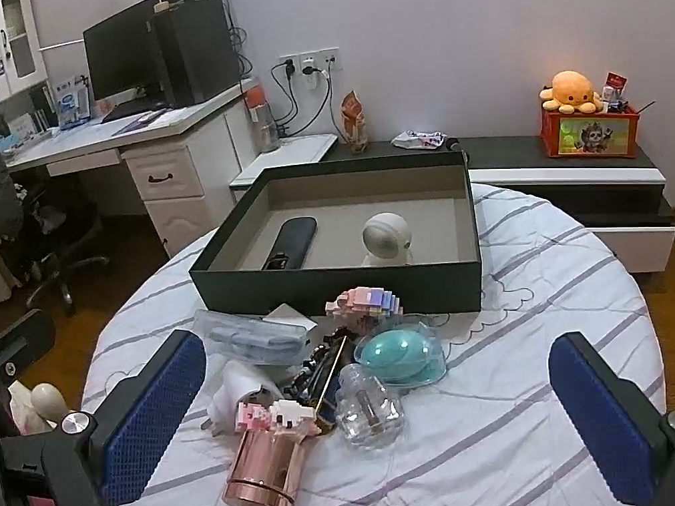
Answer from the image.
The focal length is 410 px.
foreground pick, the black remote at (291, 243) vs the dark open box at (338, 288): dark open box
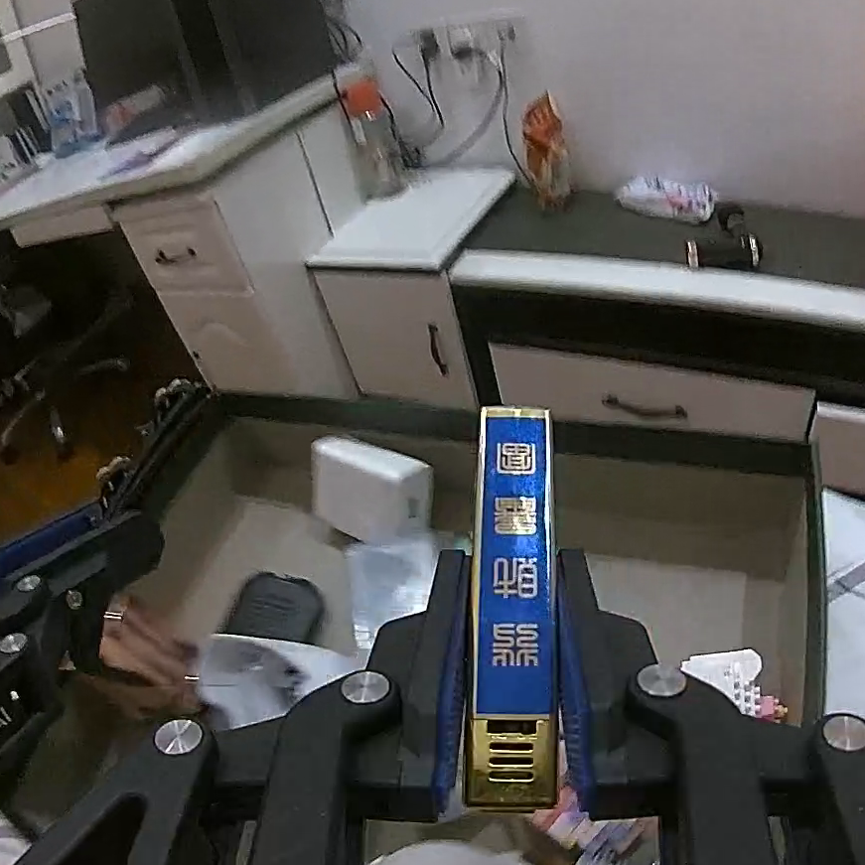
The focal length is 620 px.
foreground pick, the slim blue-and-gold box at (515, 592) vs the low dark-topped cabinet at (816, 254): slim blue-and-gold box
